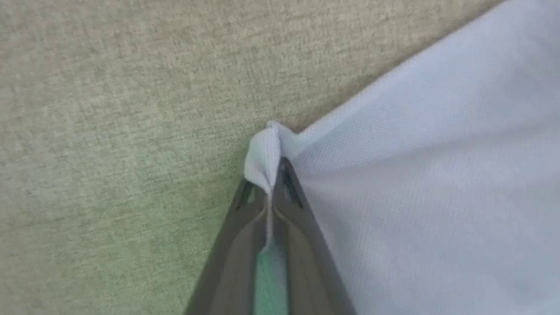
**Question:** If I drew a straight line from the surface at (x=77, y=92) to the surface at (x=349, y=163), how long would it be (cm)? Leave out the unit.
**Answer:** 9.3

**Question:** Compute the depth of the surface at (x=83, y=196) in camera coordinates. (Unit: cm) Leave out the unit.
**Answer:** 9.4

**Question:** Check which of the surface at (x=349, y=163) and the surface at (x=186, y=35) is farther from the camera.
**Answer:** surface at (x=349, y=163)

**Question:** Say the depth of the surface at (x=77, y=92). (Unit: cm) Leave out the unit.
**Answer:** 8.5

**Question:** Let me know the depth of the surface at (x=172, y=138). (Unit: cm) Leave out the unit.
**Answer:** 9.2

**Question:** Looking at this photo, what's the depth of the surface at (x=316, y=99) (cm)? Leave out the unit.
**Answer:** 9.4

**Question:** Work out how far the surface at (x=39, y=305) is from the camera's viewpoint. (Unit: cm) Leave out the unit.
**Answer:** 10.4

